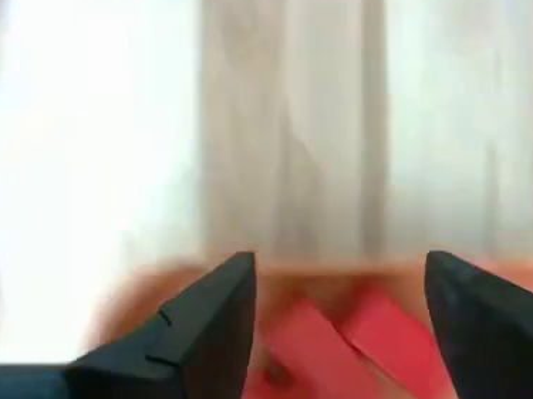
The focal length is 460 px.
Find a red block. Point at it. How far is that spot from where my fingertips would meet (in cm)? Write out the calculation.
Where the fingertips would meet: pixel (339, 276), depth ≈ 11.0 cm
Red block: pixel (383, 331), depth ≈ 22.6 cm
Ahead = object depth − fingertip depth = 22.6 − 11.0 = 11.6 cm
Right of the fingertips ≈ 3.2 cm
Down from the fingertips ≈ 4.8 cm
Straight-line distance = √(ahead² + right² + down²) = √(11.6² + 3.2² + 4.8²) = 13.0 cm
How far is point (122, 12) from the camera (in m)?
0.226
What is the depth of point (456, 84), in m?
0.276
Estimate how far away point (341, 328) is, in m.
0.224
